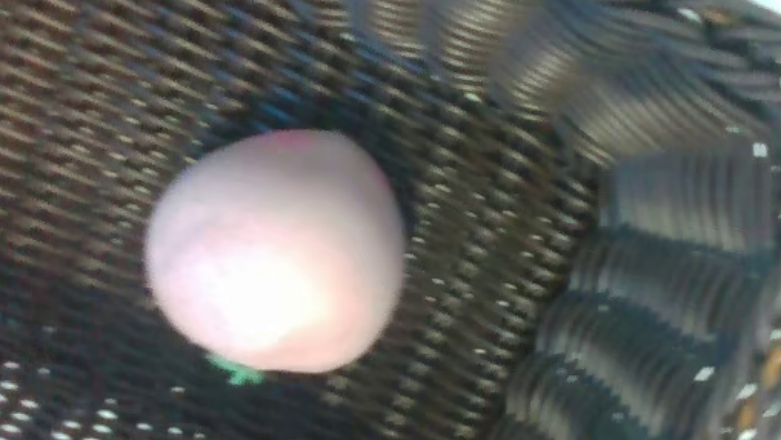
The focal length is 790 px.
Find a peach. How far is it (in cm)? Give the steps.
Pixel: (274, 253)
Edges: (145, 251), (403, 251)
Size in the image = 403 - 145 = 258 px
Actual size ≈ 6.6 cm
Depth = focal length * actual size / size in the image = 790 * 6.6 / 258 = 20.2 cm
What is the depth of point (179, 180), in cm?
20.3
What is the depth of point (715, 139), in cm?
18.5
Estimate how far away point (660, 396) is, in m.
0.187
